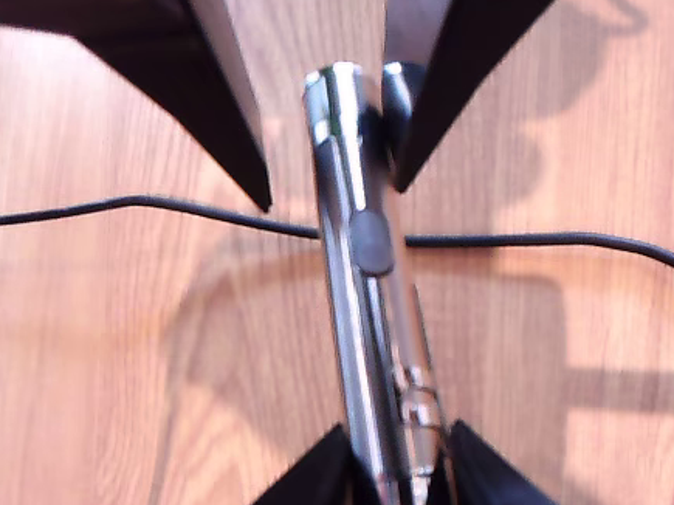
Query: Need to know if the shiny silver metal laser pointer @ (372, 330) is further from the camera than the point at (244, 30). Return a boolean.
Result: False
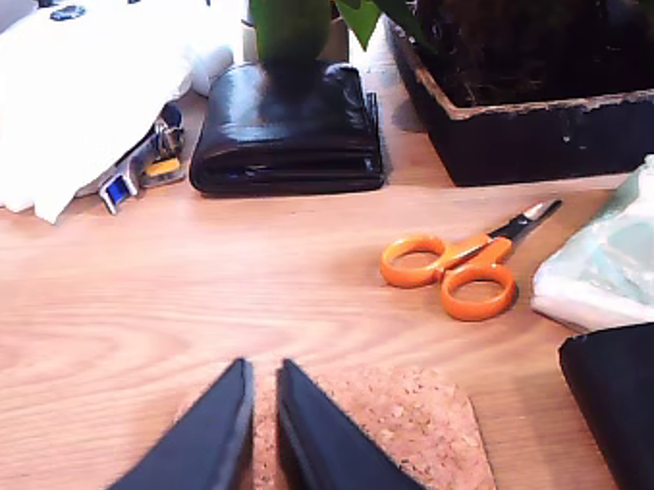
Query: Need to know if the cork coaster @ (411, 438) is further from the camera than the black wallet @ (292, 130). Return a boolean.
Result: False
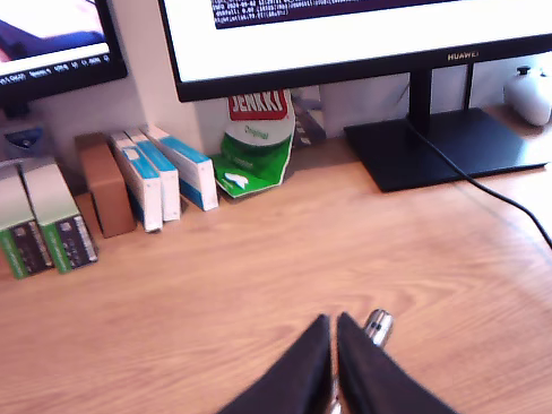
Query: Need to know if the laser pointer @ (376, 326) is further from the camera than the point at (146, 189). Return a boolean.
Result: False
